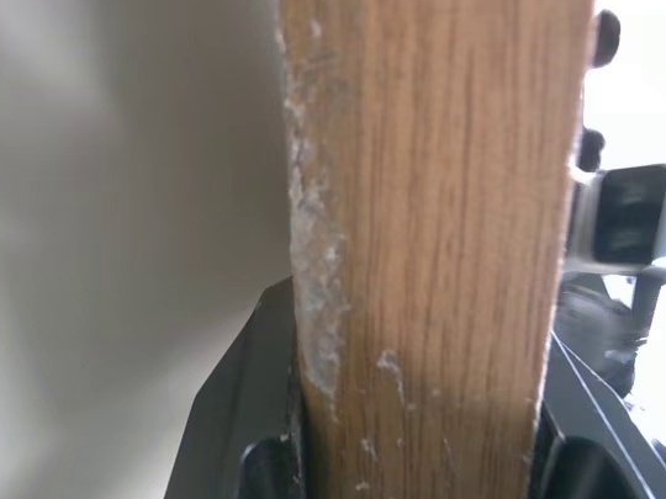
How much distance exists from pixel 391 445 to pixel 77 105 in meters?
0.077

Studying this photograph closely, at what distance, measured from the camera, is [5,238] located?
0.078 meters

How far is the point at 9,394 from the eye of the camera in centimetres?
8.0

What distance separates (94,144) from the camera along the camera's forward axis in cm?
8.8

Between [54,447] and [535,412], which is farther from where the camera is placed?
[54,447]

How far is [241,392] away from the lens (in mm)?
63

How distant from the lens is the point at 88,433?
0.300 ft

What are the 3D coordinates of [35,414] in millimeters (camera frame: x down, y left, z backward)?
(29, 52, -84)

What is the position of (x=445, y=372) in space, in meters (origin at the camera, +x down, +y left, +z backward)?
(0.014, -0.013, -0.056)

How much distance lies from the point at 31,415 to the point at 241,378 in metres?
0.046

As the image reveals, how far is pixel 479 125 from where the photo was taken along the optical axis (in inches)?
2.00

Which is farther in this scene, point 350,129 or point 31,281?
point 31,281

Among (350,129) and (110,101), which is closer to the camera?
(350,129)

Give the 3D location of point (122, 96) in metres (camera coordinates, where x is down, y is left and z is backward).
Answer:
(-0.029, 0.039, -0.090)

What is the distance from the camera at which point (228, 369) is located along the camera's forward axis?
67 millimetres

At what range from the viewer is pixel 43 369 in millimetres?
84

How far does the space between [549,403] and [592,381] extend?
11 mm

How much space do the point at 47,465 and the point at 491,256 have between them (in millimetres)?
86

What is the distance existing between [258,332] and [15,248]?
4.4cm

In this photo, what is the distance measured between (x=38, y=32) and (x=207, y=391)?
0.213ft

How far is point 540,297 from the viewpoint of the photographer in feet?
0.178
